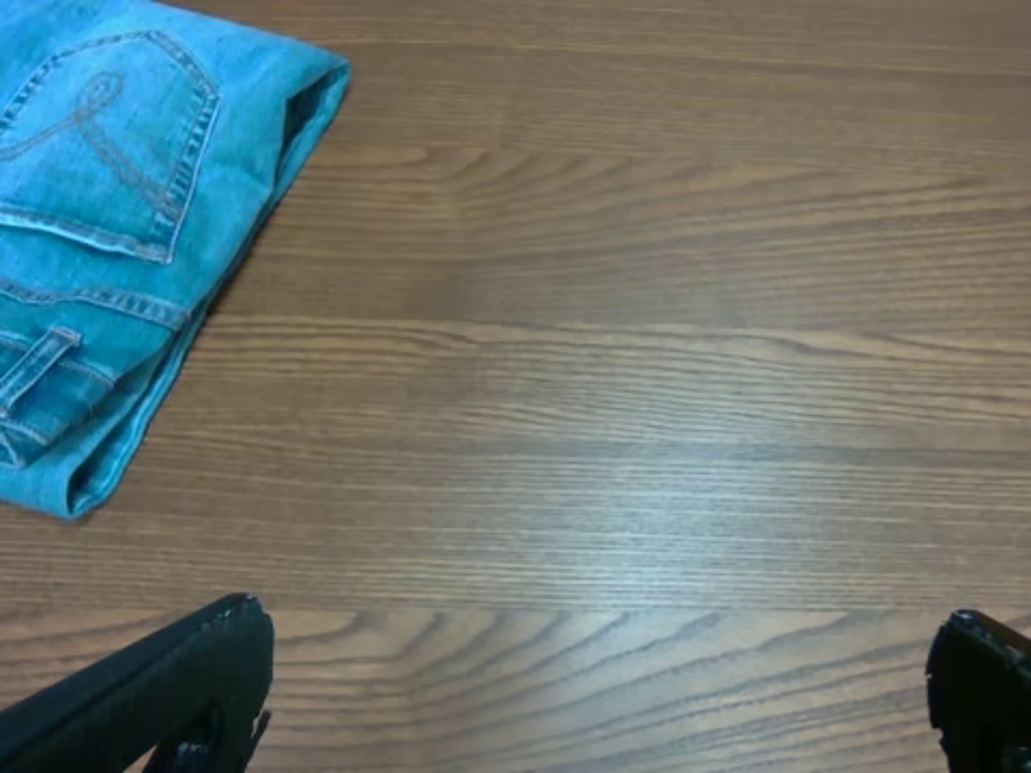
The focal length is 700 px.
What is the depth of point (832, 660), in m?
0.36
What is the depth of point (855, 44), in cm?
50.9
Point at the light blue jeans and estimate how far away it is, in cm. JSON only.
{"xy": [123, 117], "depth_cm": 37.3}
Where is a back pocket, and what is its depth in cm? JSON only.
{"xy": [80, 168], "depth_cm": 36.2}
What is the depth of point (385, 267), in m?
0.41
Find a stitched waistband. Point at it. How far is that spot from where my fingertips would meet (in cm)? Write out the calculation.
Where the fingertips would meet: at (598, 635), depth ≈ 9.5 cm
Stitched waistband: at (5, 389), depth ≈ 30.4 cm
Ahead = object depth - fingertip depth = 30.4 - 9.5 = 20.9 cm
Right of the fingertips ≈ -26.3 cm
Down from the fingertips ≈ -3.3 cm
Distance = √(ahead² + right² + down²) = √(20.9² + (-26.3)² + (-3.3)²) = 33.8 cm
